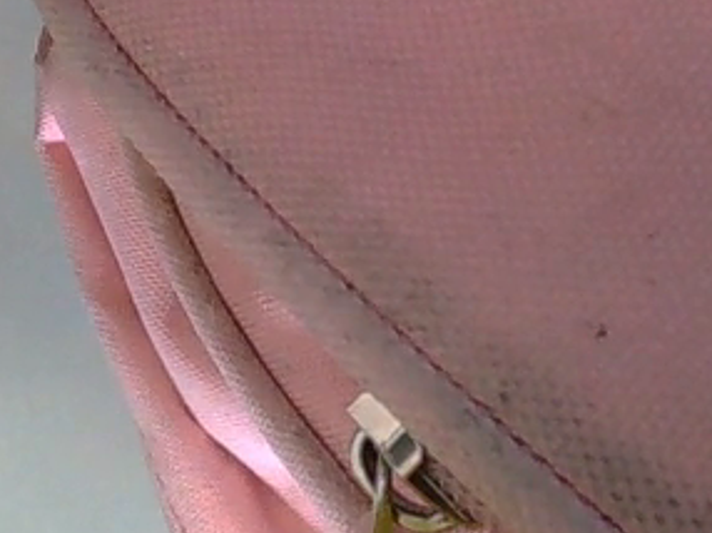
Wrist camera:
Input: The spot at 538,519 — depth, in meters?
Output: approx. 0.070 m
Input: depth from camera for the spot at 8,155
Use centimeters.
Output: approx. 29.6 cm
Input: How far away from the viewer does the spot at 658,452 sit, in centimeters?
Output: approx. 7.1 cm
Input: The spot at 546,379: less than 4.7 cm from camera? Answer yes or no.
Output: no
